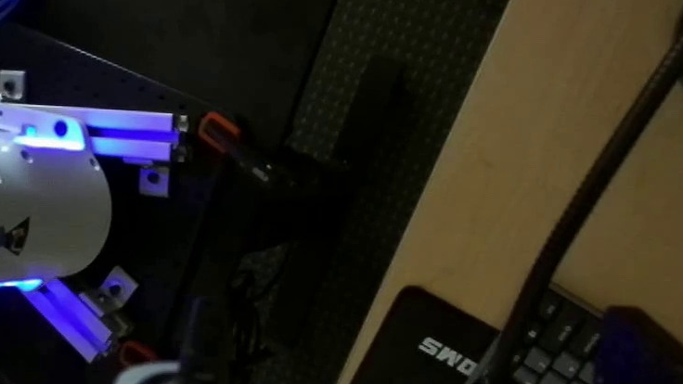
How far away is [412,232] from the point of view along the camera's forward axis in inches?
23.72

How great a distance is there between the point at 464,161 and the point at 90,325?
1.322 feet

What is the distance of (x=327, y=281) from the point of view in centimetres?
142.3

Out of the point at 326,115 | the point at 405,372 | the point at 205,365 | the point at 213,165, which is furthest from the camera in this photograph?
the point at 326,115

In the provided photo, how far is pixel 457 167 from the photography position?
59.0 centimetres

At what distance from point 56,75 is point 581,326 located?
568mm

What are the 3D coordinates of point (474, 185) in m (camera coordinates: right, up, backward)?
(0.112, 0.004, -0.587)

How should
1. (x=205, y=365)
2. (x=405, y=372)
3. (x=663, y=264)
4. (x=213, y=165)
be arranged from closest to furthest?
(x=205, y=365)
(x=663, y=264)
(x=405, y=372)
(x=213, y=165)

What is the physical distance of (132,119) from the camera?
0.648m

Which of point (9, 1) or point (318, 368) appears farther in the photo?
point (318, 368)

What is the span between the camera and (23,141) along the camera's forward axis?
1.931ft

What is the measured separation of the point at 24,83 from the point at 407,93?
2.602 feet

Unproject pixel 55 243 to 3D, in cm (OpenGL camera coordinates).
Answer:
(-26.0, -4.6, -59.8)

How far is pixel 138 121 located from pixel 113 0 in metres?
0.151

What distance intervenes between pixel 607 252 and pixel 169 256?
0.410 m

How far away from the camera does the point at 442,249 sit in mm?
595

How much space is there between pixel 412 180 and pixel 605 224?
805mm

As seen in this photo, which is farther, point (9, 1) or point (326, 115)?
point (326, 115)

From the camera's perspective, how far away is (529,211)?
575 millimetres

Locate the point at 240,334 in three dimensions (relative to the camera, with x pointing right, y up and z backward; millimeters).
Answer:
(-129, -182, -850)

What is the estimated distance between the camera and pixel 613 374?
6.15 inches

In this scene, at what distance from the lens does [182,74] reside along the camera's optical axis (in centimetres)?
68.9

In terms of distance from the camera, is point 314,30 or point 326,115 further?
point 326,115
